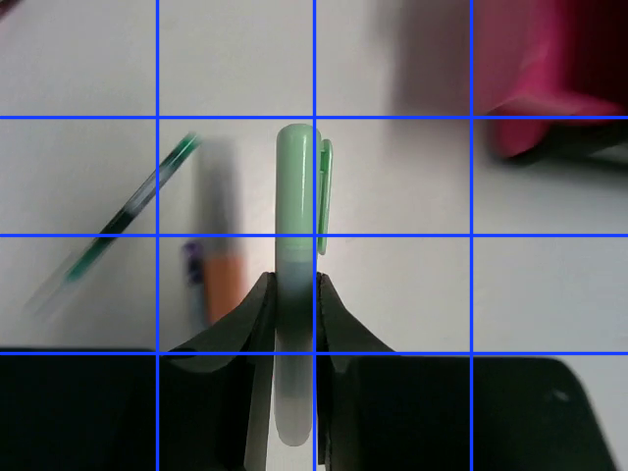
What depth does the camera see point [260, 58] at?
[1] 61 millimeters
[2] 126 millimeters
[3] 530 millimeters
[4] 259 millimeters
[4] 259 millimeters
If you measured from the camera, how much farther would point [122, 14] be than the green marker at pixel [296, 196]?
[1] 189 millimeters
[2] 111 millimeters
[2] 111 millimeters
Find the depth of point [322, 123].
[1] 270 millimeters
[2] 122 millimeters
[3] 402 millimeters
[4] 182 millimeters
[1] 270 millimeters
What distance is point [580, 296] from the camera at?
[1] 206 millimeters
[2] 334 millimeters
[2] 334 millimeters
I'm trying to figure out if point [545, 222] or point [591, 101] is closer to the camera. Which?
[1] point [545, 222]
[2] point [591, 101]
[2] point [591, 101]
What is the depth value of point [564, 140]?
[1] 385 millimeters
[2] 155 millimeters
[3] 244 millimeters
[3] 244 millimeters
